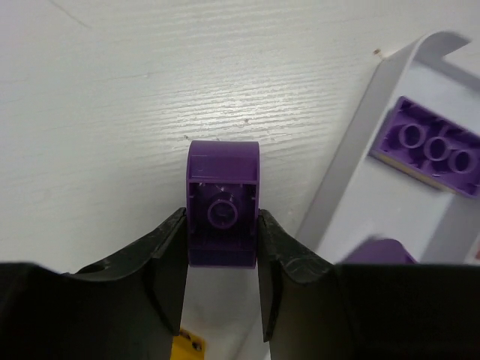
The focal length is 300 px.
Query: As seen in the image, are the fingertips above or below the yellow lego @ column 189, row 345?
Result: above
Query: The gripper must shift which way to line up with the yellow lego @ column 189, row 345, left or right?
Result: left
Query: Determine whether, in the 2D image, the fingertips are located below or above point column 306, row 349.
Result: above
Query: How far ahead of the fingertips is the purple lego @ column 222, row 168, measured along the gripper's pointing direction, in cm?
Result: approximately 0.7 cm
